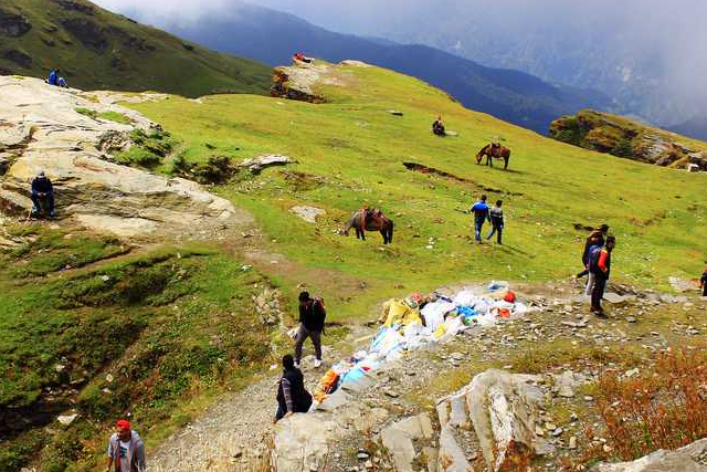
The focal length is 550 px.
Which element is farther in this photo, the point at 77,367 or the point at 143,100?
the point at 143,100

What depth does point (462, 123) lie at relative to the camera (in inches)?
3008

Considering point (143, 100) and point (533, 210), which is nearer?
point (533, 210)

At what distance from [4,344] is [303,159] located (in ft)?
89.9

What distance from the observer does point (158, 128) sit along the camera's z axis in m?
40.8

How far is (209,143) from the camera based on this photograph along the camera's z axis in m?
41.4

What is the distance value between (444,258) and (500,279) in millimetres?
3565

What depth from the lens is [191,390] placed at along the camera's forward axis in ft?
69.0

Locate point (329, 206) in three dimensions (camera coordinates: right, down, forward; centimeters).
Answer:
(-161, -201, 3593)

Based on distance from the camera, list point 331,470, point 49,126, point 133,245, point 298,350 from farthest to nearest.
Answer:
point 49,126, point 133,245, point 298,350, point 331,470

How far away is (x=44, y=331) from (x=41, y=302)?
1.73 metres

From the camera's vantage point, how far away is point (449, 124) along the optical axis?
240ft

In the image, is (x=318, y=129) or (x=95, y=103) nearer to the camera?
(x=95, y=103)

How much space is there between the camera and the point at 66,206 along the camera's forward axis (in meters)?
28.1

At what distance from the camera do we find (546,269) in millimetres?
31646

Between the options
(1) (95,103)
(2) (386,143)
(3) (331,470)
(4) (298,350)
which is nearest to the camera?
(3) (331,470)

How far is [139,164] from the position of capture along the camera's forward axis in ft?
114

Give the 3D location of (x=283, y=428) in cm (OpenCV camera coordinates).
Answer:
(-203, 540, 1600)

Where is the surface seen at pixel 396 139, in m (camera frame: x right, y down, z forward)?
(4.57, -10.65, 60.34)

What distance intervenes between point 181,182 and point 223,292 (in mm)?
11401

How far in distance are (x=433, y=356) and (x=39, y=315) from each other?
1579 centimetres

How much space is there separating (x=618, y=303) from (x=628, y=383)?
842 cm

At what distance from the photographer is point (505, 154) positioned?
55.2m
